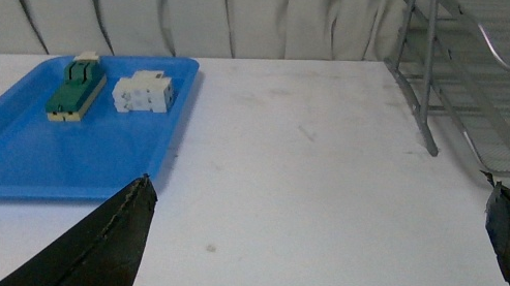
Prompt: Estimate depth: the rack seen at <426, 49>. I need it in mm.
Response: 538 mm.

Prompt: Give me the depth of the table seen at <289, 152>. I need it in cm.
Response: 53.1 cm.

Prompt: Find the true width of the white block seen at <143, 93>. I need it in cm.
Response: 8.2 cm.

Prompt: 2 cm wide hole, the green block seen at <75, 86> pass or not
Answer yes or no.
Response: No.

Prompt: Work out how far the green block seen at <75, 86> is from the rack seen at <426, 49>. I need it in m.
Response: 0.495 m.

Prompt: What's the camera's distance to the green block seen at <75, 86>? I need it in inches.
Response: 23.5 in.

